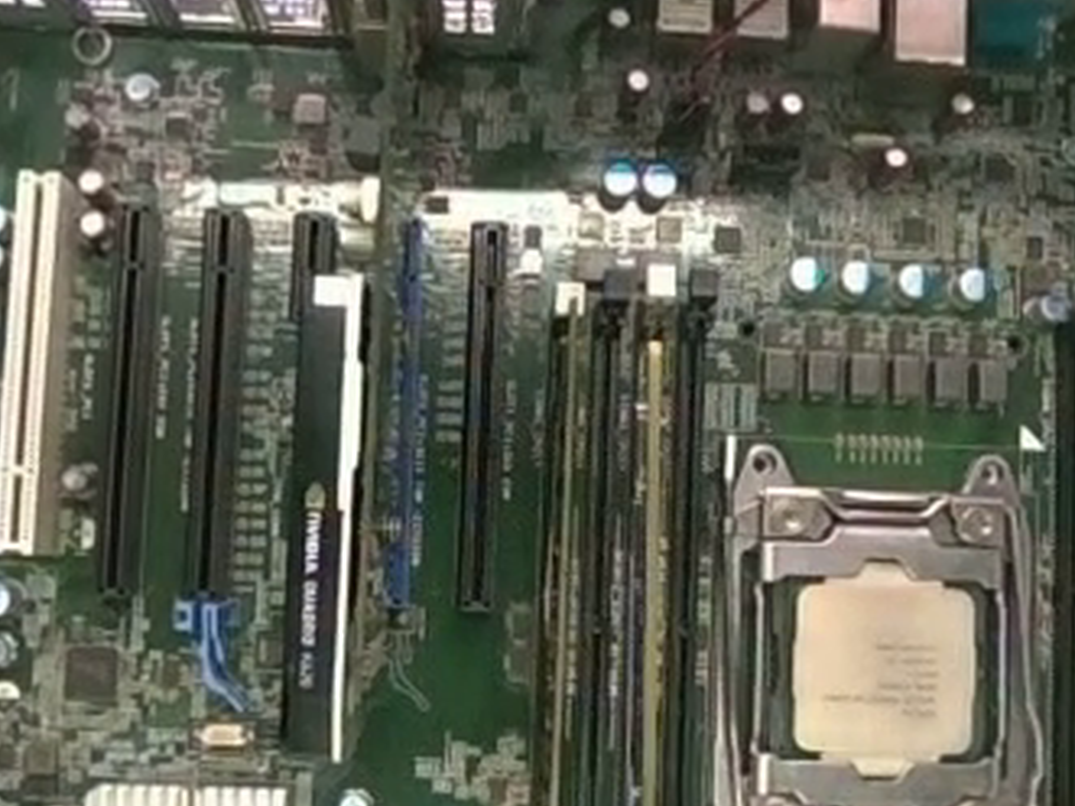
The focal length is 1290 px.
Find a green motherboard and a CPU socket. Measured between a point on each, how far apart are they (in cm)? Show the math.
Green motherboard: pixel (829, 271), depth ≈ 31.2 cm
CPU socket: pixel (872, 700), depth ≈ 29.8 cm
Gap across the image ≈ 10.2 cm
Depth gap = 31.2 − 29.8 = 1.4 cm
Straight-line distance = √(gap across the image² + depth gap²) = √(10.2² + 1.4²) = 10.3 cm
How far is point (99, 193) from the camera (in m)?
0.292
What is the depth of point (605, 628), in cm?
30.0
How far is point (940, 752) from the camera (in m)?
0.298
